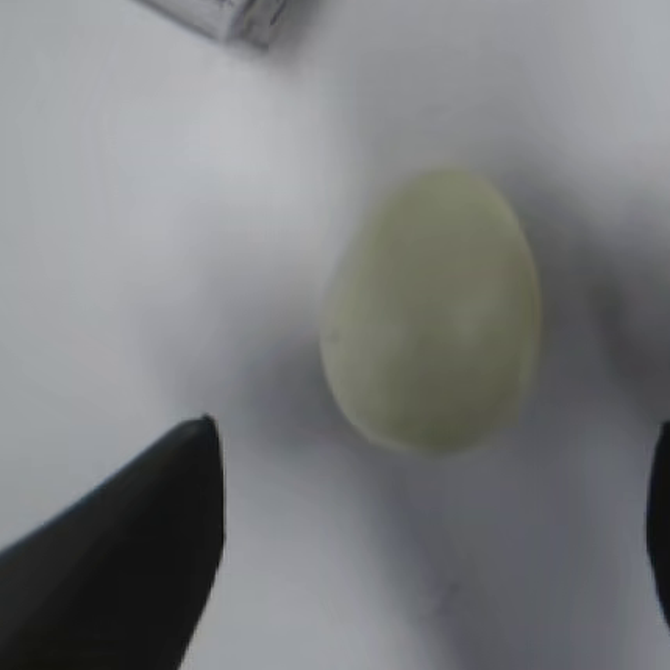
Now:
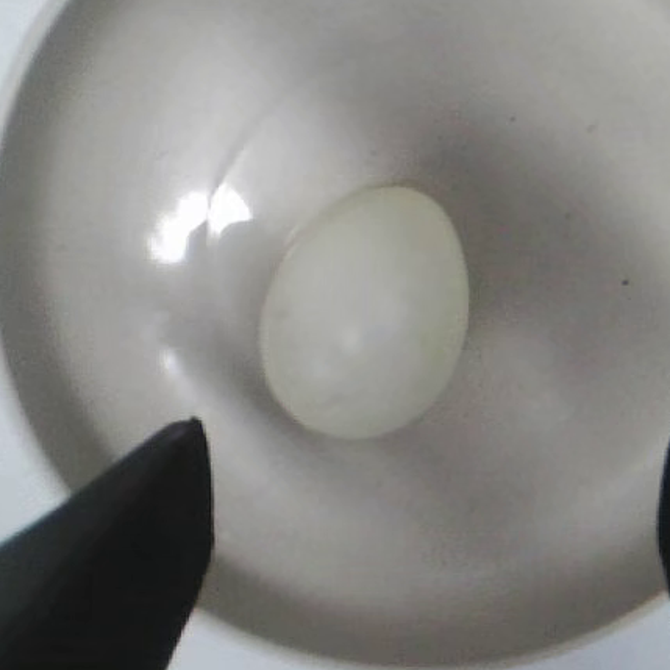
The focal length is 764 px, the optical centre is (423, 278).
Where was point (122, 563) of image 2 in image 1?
on the gripper
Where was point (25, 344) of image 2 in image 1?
out of view
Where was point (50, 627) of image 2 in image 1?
on the gripper
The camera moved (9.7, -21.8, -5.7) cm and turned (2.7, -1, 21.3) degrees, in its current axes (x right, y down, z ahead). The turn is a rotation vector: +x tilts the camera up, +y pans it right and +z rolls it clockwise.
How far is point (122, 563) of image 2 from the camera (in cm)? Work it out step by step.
Match in image 1: it moves with the camera, so can't triangulate
Depth ≈ 8.9 cm
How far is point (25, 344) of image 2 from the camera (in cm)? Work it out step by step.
Match in image 1: out of view, so can't triangulate
Depth ≈ 18.3 cm
